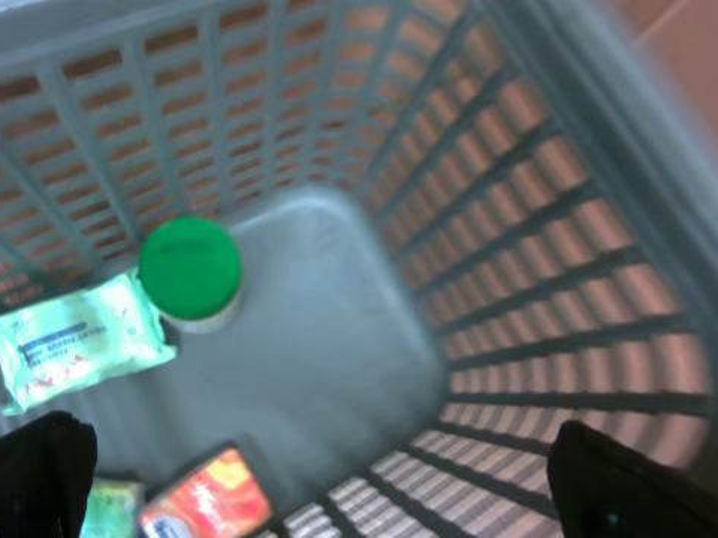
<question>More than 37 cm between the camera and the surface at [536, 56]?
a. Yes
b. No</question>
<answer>b. No</answer>
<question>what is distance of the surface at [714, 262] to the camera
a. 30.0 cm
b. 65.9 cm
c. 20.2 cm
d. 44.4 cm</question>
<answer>c. 20.2 cm</answer>
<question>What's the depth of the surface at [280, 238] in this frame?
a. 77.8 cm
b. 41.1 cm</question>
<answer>b. 41.1 cm</answer>
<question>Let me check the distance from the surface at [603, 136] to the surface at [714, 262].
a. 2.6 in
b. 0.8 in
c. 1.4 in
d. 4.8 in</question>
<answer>a. 2.6 in</answer>
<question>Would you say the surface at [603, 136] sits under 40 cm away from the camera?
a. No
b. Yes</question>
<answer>b. Yes</answer>
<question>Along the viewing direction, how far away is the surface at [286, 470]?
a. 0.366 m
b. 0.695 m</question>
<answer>a. 0.366 m</answer>
